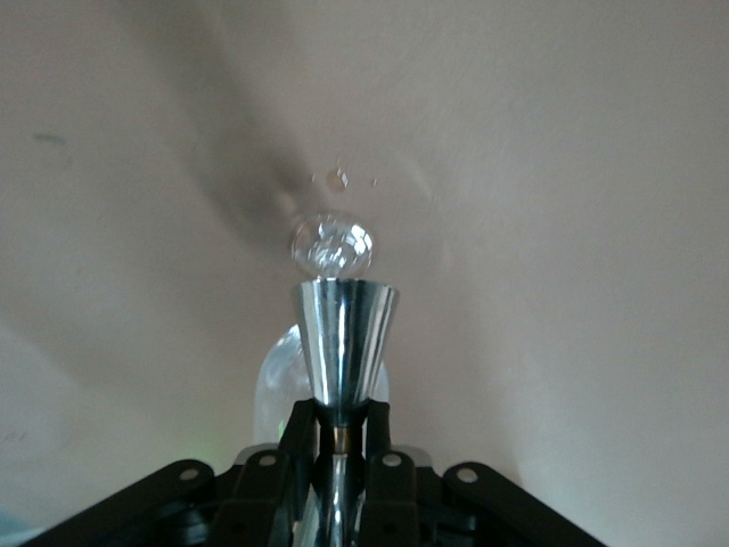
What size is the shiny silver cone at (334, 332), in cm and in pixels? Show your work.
True size ≈ 4.1 cm
Edge pixels: (317, 400), (349, 279)
Size in pixels = √((349 - 317)² + (400 - 279)²) = 125 px
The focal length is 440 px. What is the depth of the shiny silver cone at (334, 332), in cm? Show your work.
Depth = focal length · true size / size in pixels = 440 · 4.1 / 125 = 14.4 cm
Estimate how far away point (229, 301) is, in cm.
40.0
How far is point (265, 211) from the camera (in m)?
0.34
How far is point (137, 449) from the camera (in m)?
0.55
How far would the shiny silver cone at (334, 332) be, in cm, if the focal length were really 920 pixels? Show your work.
Depth = focal length · true size / size in pixels = 920 · 4.1 / 125 = 30.2 cm
